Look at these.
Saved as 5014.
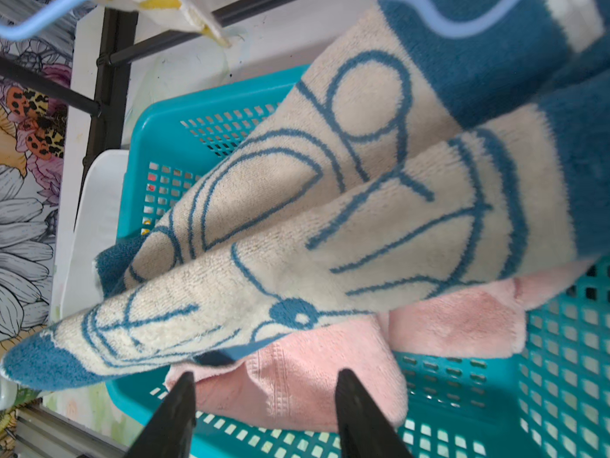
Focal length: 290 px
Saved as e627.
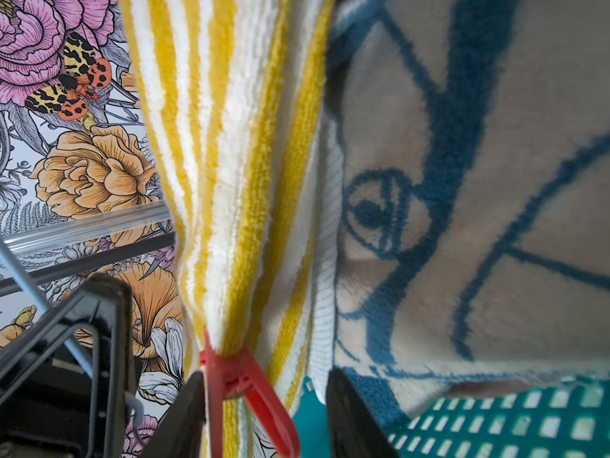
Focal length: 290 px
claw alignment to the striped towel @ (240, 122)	0.3 in left, then 2.9 in up
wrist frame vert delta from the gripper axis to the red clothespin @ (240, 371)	0.1 in up
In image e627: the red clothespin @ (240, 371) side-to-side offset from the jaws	0.3 in left
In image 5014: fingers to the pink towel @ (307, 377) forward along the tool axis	3.7 in
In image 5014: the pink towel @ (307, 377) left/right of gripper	right
